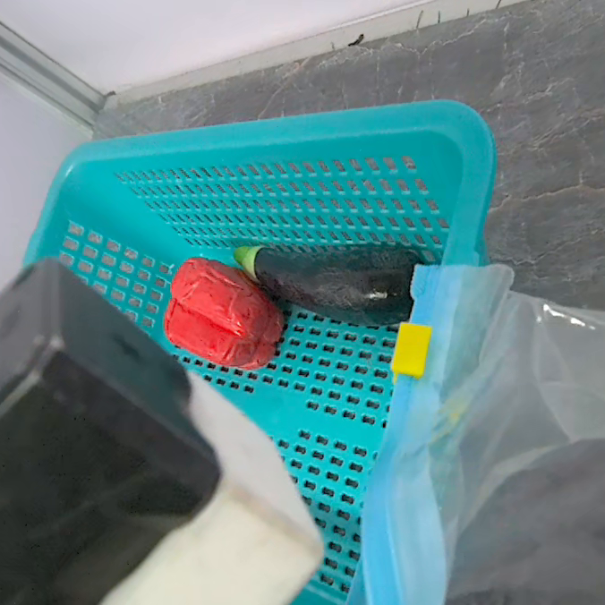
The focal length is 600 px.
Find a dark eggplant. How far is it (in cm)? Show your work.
Position in the image: (353, 285)
Edges: (327, 316), (328, 248)
Size in pixels = sqrt((328 - 327)^2 + (316 - 248)^2) = 68 px
Actual size ≈ 3.8 cm
Depth = focal length * actual size / size in pixels = 600 * 3.8 / 68 = 33.5 cm
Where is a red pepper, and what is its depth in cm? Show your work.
Position in the image: (222, 319)
Edges: (171, 298), (281, 332)
Size in pixels = sqrt((281 - 171)^2 + (332 - 298)^2) = 115 px
Actual size ≈ 7.6 cm
Depth = focal length * actual size / size in pixels = 600 * 7.6 / 115 = 39.7 cm
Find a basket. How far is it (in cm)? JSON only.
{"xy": [365, 176], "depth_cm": 29.9}
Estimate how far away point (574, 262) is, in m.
0.316
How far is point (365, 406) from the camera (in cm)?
36.6
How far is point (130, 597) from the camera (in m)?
0.066
